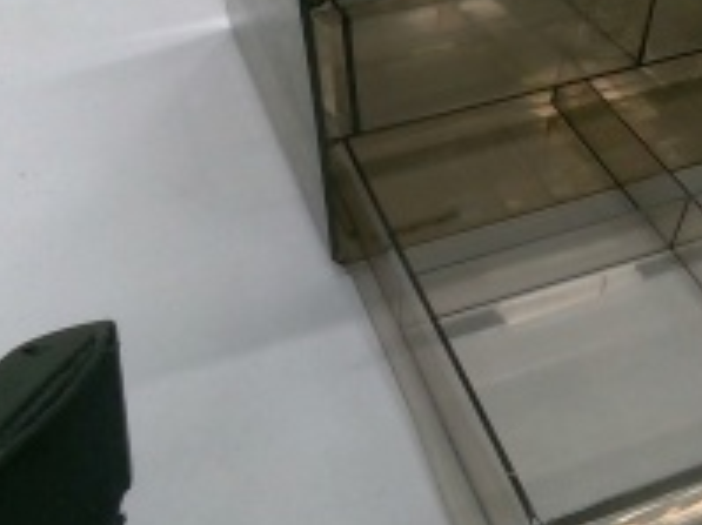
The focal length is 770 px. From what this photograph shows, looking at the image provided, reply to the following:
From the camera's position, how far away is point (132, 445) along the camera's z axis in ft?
0.547

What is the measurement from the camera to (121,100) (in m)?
0.259

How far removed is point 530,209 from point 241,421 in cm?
9.7

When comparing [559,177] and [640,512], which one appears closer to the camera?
[640,512]

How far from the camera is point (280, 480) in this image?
15.8 centimetres

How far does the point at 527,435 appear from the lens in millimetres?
161

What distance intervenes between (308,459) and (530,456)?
1.84 inches

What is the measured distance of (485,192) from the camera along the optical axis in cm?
21.4

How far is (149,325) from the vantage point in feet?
0.624

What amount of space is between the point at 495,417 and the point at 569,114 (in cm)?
10.9

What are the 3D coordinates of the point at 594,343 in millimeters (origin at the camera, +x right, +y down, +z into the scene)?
(57, 19, 176)

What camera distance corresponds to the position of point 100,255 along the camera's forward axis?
209 millimetres

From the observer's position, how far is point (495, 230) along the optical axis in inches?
8.03

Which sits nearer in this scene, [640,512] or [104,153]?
[640,512]

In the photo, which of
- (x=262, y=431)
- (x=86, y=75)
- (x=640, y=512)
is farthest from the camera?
(x=86, y=75)

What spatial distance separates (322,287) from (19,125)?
0.415 ft

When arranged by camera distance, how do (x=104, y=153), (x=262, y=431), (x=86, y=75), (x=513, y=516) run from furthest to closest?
(x=86, y=75)
(x=104, y=153)
(x=262, y=431)
(x=513, y=516)

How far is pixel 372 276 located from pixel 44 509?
128 millimetres

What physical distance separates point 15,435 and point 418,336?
0.345 feet

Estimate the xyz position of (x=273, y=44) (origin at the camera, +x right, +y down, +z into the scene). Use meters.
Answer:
(-0.019, -0.054, 0.195)

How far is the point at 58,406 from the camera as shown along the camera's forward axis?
0.072 metres

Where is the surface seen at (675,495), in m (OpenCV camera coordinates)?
(0.054, 0.039, 0.123)

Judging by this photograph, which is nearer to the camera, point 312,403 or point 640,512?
point 640,512
